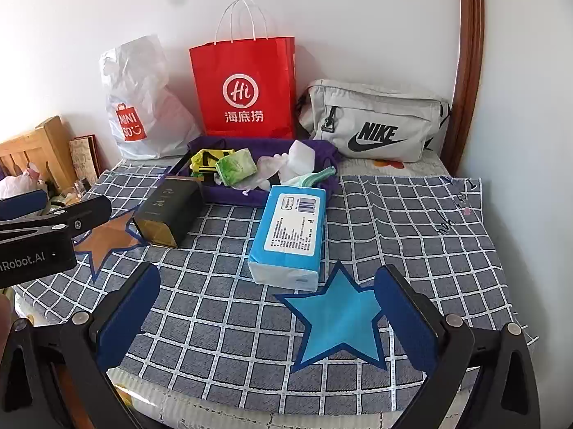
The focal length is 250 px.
the red paper bag at (245, 78) depth estimate (metres): 0.530
grip width for the blue tissue pack (metres): 0.088
distance camera to the blue tissue pack (metres): 0.312
